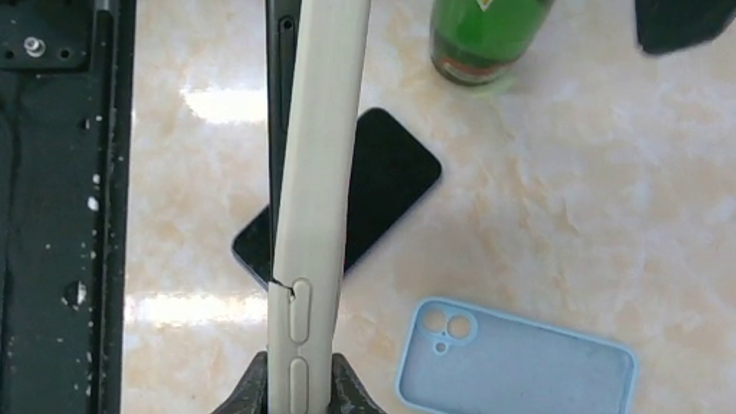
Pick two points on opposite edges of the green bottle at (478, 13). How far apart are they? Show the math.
Real span ≈ 6.6 cm
Endpoints: (433, 13), (546, 13)
Span in the image = 546 - 433 = 113 px
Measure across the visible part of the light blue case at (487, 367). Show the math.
Real span ≈ 15.3 cm
Endpoints: (404, 346), (628, 404)
Span in the image = √((628 - 404)² + (404 - 346)²) = 231 px
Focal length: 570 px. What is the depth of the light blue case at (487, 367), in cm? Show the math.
Depth = focal length × real span / span in the image = 570 × 15.3 / 231 = 37.8 cm
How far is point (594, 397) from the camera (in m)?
0.373
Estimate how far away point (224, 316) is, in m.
0.387
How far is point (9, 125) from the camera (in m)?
0.398
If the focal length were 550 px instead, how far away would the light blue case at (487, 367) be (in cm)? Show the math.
Depth = focal length × real span / span in the image = 550 × 15.3 / 231 = 36.4 cm
